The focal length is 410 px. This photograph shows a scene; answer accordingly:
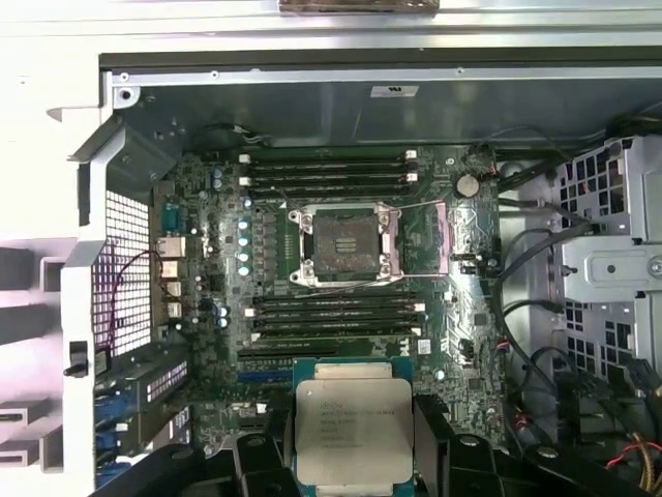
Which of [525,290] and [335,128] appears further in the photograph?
[525,290]

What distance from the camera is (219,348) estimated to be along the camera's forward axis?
370 mm

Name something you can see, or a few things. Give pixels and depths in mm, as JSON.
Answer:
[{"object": "cpu", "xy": [354, 427], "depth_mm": 144}, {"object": "socket", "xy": [343, 242], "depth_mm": 374}]

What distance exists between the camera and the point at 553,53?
0.764ft

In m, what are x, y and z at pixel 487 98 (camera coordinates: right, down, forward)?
(0.105, -0.103, 0.272)

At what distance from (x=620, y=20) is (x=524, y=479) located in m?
0.264

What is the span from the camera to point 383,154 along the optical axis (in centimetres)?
37.8

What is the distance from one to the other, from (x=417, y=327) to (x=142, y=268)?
237 millimetres

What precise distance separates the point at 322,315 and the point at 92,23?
0.874 ft

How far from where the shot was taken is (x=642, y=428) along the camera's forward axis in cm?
29.5

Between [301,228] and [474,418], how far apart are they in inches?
9.26

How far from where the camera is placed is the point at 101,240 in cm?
23.6

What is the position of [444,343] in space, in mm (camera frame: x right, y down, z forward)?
(104, 82, 375)

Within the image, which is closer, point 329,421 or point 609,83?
point 329,421

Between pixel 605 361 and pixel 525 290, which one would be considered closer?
pixel 605 361

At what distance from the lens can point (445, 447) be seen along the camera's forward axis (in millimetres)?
110

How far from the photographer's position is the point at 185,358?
14.05 inches

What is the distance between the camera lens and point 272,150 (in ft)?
1.239
